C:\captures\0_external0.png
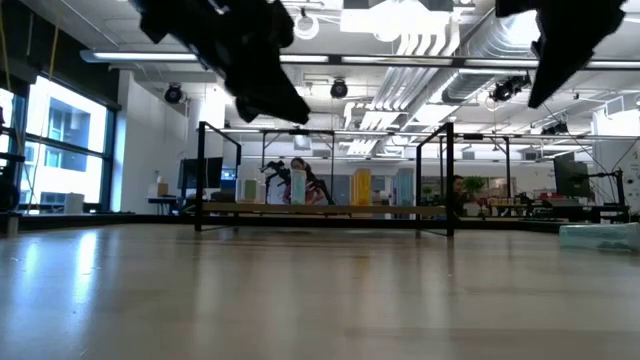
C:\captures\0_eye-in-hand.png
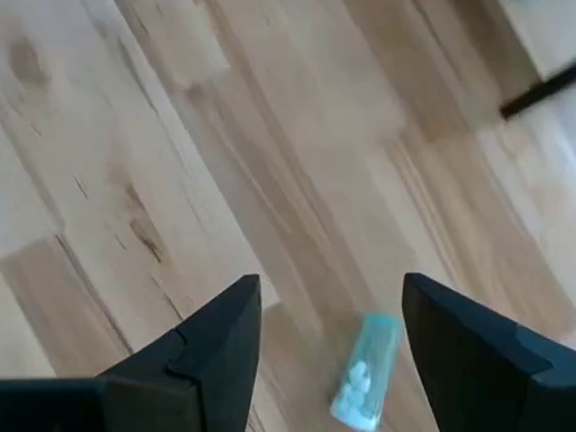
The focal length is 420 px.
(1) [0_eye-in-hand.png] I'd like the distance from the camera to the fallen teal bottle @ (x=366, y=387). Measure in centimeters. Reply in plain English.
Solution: The camera sees the fallen teal bottle @ (x=366, y=387) at a depth of 24.8cm.
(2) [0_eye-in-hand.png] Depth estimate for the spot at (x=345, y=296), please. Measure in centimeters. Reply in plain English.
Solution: Looking through the camera, the spot at (x=345, y=296) is about 26.2cm away.
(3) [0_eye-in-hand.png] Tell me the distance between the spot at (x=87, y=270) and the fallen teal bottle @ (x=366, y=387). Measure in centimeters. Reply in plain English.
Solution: The estimated distance from the fallen teal bottle @ (x=366, y=387) to the spot at (x=87, y=270) is 17.9cm.
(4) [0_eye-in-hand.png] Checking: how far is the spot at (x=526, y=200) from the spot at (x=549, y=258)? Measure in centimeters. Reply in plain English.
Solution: distance from the spot at (x=526, y=200) to the spot at (x=549, y=258) is roughly 4.2cm
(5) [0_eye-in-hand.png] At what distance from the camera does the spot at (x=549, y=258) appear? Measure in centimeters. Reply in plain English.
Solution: The estimated depth of the spot at (x=549, y=258) from the camera is 27.5cm.
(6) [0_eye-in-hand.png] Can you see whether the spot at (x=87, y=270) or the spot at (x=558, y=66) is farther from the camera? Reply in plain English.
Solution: Seen from the camera, of the spot at (x=87, y=270) and the spot at (x=558, y=66) the further one is the spot at (x=558, y=66).
